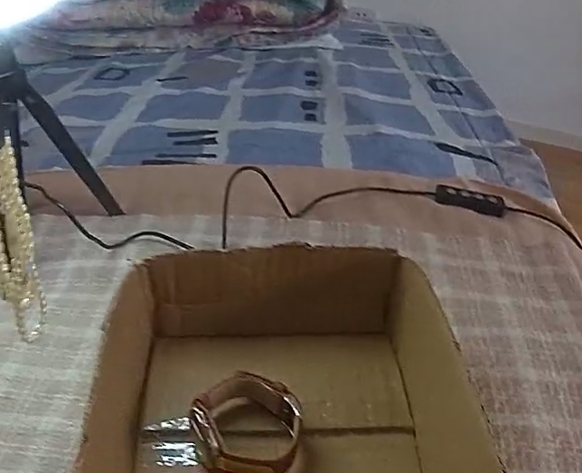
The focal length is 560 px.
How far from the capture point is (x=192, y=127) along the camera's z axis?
719mm

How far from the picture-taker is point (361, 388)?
0.314 metres

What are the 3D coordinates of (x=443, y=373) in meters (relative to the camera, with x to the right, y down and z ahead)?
(0.079, 0.067, 0.273)

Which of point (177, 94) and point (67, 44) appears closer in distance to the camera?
point (177, 94)

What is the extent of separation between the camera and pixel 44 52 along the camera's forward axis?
3.529 feet

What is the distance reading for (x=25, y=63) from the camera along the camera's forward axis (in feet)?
3.574

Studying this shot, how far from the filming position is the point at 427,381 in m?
0.287

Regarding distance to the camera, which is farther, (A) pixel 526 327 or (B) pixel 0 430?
(A) pixel 526 327

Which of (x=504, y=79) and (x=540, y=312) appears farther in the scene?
(x=504, y=79)

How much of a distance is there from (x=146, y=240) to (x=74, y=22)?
805mm

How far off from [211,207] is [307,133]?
251 mm

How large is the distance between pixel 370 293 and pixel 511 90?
145.8 centimetres

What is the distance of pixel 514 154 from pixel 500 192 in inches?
5.78

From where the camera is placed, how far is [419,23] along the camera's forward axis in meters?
1.488

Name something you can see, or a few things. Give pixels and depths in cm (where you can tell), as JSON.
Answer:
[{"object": "cardboard box", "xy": [115, 366], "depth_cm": 26.7}, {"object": "rose-gold watch", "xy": [246, 425], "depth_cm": 28.7}, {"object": "cream pearl strand", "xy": [8, 240]}]

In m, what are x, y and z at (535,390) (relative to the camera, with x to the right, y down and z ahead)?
(0.158, 0.088, 0.322)

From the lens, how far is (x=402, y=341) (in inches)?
13.05

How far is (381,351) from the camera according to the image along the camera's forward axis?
342 mm
